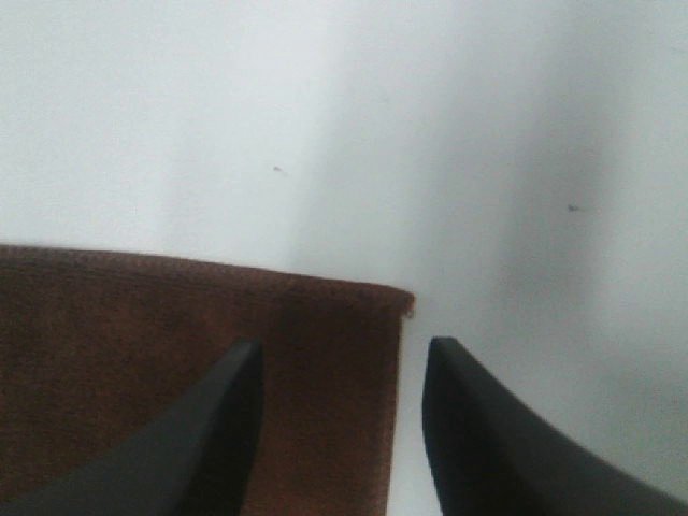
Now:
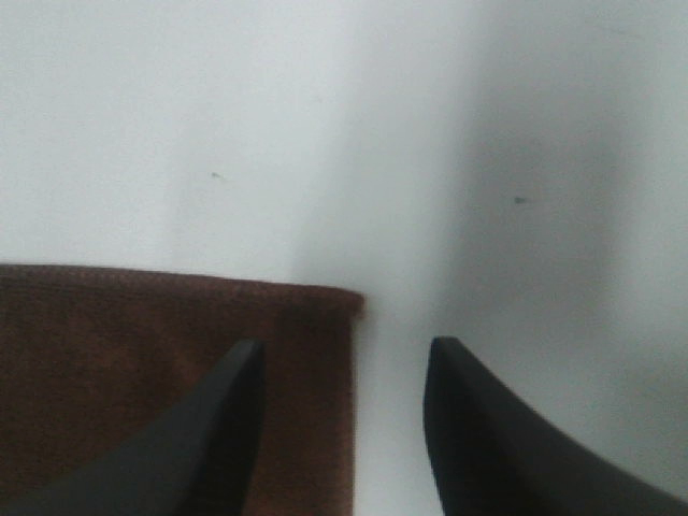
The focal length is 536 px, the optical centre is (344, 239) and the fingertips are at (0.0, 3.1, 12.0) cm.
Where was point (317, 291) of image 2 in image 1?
[369, 289]
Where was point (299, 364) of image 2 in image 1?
[347, 361]
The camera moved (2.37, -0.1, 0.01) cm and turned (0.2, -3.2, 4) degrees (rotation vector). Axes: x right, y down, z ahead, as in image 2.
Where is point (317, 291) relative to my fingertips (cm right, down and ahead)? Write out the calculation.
Match in image 1: (369, 289)
Lens distortion: small
Corrected for the turn = (369, 289) rotated by (-0.2, 3.2, -4) degrees = (403, 288)
Parallax in x = 403 − 317 = 86 px
Pixels from centre = 403 − 344 = 59 px
Depth = (focal length × move right − pixels from centre × move ahead) / parallax = (536 × 2.37 − 59 × 0.01) / 86 = (1270.32 − 0.59) / 86 = 1269.73 / 86 = 14.8 cm
Right of the camera = (x − centre x) × depth / focal length = (317 − 344) × 14.8 / 536 = -0.7 cm
Down from the camera = (y − centre y) × depth / focal length = (291 − 239) × 14.8 / 536 = 1.4 cm
Offset = (right, down, depth) − fingertips = (-0.7, 1.4, 14.8) − (0.0, 3.1, 12.0) = (-0.7, -1.7, 2.8) cm
Between the fingers? no
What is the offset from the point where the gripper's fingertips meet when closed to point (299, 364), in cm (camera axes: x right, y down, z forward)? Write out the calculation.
Match in image 1: (347, 361)
Lens distortion: small
Corrected for the turn = (347, 361) rotated by (-0.2, 3.2, -4) degrees = (386, 362)
Parallax in x = 386 − 299 = 87 px
Pixels from centre = 386 − 344 = 42 px
Depth = (focal length × move right − pixels from centre × move ahead) / parallax = (536 × 2.37 − 42 × 0.01) / 87 = (1270.32 − 0.42) / 87 = 1269.9 / 87 = 14.6 cm
Right of the camera = (x − centre x) × depth / focal length = (299 − 344) × 14.6 / 536 = -1.2 cm
Down from the camera = (y − centre y) × depth / focal length = (364 − 239) × 14.6 / 536 = 3.4 cm
Offset = (right, down, depth) − fingertips = (-1.2, 3.4, 14.6) − (0.0, 3.1, 12.0) = (-1.2, 0.3, 2.6) cm
Between the fingers? no
